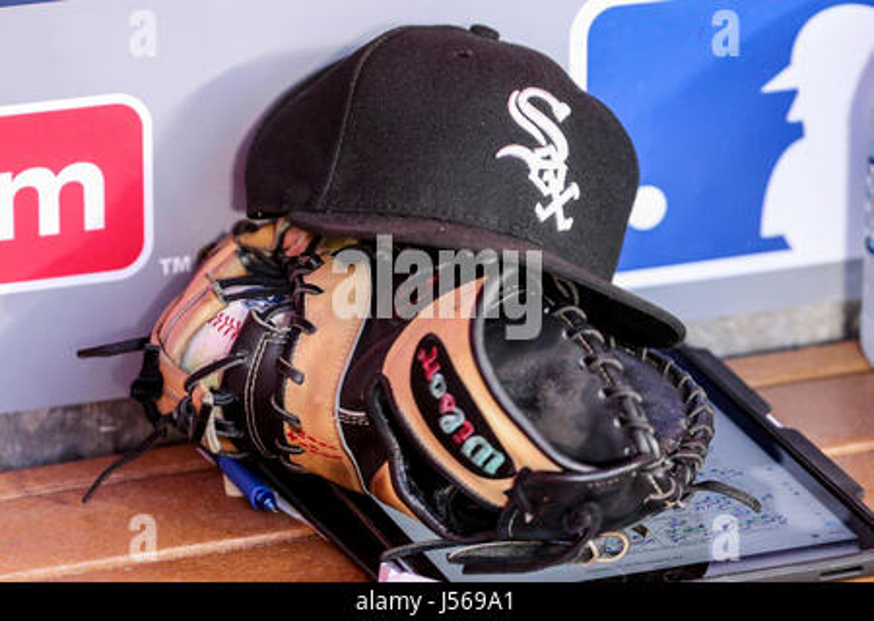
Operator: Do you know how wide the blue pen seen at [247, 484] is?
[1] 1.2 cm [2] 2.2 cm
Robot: [1] 1.2 cm
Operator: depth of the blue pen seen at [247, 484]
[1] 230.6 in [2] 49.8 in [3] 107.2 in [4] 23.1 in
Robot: [2] 49.8 in
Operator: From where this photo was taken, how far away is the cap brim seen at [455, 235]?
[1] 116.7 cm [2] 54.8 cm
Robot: [1] 116.7 cm
